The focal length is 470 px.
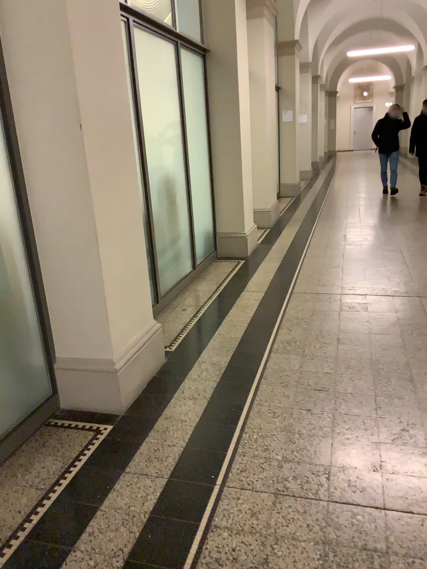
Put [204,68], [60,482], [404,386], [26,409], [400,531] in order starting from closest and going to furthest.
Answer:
[400,531], [60,482], [26,409], [404,386], [204,68]

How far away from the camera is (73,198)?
2184mm

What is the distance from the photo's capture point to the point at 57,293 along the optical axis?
2.37m

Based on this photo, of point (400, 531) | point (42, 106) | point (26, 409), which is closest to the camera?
point (400, 531)

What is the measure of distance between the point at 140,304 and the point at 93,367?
44 cm

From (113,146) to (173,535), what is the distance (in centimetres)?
174

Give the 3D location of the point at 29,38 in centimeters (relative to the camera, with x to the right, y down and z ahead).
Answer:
(-78, -102, 200)

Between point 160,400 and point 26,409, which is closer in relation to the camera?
point 26,409

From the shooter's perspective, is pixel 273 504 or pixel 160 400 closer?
pixel 273 504

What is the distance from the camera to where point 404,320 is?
334 centimetres

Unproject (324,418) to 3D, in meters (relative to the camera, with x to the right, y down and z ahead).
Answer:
(0.54, 0.67, 2.28)

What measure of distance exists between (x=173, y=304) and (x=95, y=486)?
2053 millimetres

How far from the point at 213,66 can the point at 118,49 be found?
112 inches

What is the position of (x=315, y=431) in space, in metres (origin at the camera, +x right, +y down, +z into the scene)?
(0.48, 0.70, 2.18)

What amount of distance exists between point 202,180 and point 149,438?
3.22 meters

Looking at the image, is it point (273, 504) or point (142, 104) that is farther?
point (142, 104)

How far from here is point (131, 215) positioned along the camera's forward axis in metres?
2.53

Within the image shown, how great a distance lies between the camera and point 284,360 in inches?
114

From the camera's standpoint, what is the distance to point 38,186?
2.21 metres

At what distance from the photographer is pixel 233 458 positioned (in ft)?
6.68

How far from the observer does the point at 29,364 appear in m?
2.30

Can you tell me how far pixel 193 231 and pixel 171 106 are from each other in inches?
48.0

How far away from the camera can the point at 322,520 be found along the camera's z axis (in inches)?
66.4
